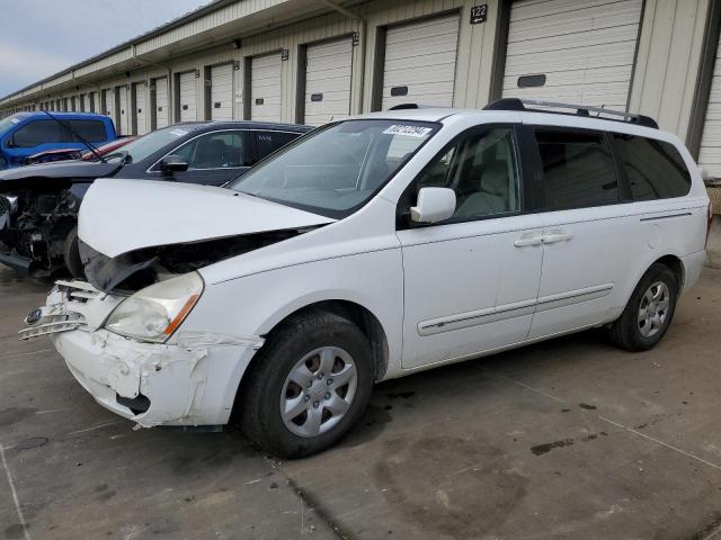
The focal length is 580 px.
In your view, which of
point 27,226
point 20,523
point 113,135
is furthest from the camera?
point 113,135

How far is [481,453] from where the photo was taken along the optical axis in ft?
9.71

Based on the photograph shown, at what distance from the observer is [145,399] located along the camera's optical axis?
2.46 meters

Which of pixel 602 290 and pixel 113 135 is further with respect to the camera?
pixel 113 135

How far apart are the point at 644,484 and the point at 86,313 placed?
108 inches

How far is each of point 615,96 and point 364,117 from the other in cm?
573

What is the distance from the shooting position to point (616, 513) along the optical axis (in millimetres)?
2508

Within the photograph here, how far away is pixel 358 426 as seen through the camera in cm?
319

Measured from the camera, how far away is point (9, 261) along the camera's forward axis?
5508 mm

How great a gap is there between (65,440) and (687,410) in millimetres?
3558

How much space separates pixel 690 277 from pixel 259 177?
140 inches

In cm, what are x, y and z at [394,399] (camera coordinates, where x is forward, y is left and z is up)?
(356, -21, -80)

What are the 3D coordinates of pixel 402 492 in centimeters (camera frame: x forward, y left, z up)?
(260, -19, -100)

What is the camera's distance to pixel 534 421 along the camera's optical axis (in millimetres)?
3342

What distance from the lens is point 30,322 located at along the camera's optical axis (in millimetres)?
3029

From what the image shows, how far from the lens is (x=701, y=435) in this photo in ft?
10.6

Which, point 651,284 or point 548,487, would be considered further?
point 651,284

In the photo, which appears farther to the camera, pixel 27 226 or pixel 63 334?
pixel 27 226

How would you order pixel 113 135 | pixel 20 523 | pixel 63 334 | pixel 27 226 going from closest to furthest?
1. pixel 20 523
2. pixel 63 334
3. pixel 27 226
4. pixel 113 135

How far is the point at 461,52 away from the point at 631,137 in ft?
20.6

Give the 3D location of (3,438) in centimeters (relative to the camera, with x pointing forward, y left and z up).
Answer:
(297, 182, -86)

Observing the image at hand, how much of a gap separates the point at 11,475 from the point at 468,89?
29.2 feet

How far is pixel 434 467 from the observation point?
9.23 feet
